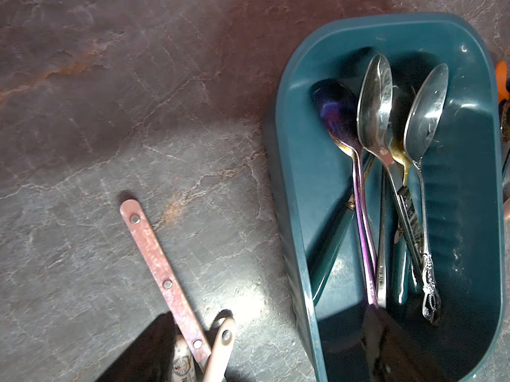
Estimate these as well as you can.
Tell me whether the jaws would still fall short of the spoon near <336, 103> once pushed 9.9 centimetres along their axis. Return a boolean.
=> True
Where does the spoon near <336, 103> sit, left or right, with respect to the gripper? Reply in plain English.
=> To grasp the spoon near <336, 103>, the jaws have to slide right.
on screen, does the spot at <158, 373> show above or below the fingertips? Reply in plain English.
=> The spot at <158, 373> appears below the fingertips in the shot.
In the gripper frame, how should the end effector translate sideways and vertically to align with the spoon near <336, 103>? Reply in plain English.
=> The sideways and vertical offset from the gripper's axis to the spoon near <336, 103> is 5.0 centimetres right and 4.7 centimetres up.
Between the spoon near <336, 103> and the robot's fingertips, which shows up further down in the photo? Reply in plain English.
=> In the photo, the robot's fingertips appear further down.
